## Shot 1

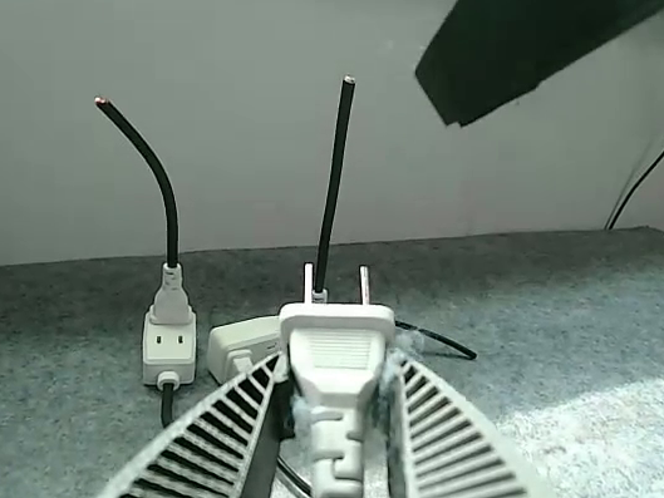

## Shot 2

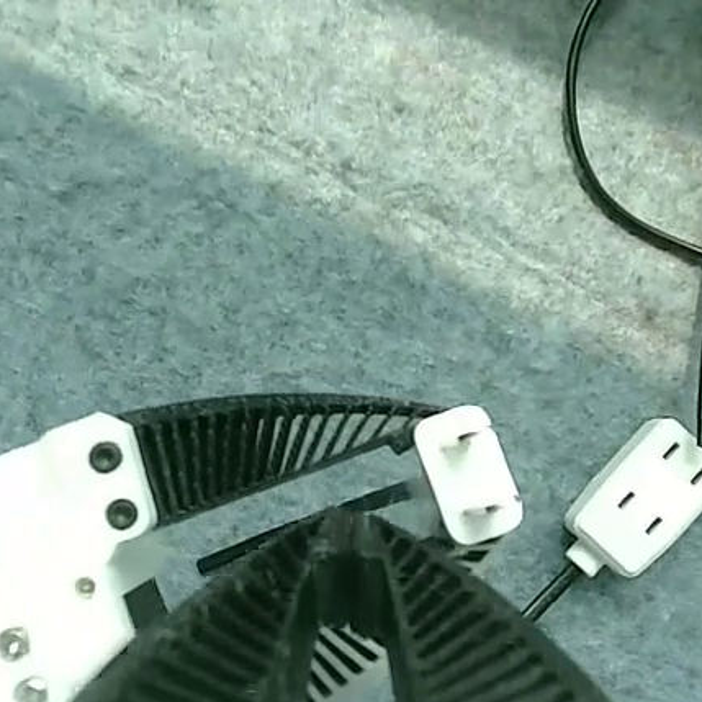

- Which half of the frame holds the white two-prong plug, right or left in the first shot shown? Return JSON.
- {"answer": "left"}
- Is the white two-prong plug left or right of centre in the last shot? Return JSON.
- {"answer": "right"}
